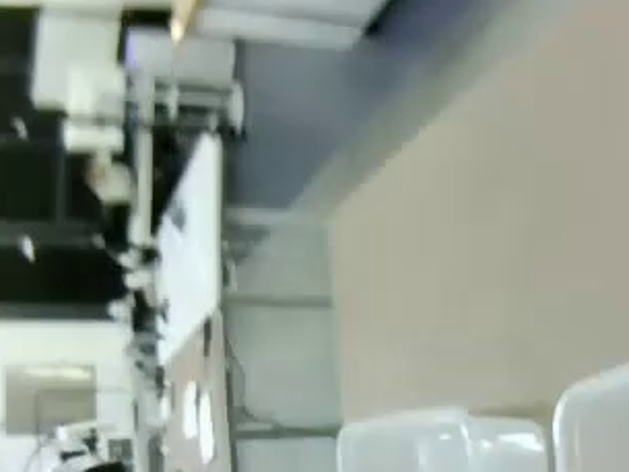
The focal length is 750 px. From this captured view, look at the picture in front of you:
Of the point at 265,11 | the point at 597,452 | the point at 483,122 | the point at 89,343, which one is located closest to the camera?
the point at 597,452

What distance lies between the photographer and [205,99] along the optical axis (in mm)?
4481

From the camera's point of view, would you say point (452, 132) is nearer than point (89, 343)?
Yes

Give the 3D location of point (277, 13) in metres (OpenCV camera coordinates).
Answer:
(-0.159, -0.882, 2.882)

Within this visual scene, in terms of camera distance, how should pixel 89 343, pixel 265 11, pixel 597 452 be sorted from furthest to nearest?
pixel 89 343, pixel 265 11, pixel 597 452

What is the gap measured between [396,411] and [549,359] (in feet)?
1.119

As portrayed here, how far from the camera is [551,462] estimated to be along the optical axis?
66.7 cm

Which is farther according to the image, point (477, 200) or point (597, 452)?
point (477, 200)

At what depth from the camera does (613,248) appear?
1.996 ft

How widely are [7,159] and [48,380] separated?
145.9 cm

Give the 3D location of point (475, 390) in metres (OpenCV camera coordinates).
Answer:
(0.178, 0.171, 0.807)

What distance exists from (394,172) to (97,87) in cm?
373.0

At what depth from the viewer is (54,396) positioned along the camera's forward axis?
15.096 feet

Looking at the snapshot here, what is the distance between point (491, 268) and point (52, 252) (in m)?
4.361

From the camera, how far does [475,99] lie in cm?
84.2

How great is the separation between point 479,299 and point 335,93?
2.662 metres

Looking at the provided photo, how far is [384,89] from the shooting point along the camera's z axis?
289.6cm

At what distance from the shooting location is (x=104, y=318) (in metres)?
4.759

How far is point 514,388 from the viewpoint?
73.3cm

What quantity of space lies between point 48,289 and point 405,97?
2957 millimetres

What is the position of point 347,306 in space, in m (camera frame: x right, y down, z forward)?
(0.051, 0.109, 1.171)

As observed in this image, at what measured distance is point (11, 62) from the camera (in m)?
4.699

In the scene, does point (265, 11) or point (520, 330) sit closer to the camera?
point (520, 330)
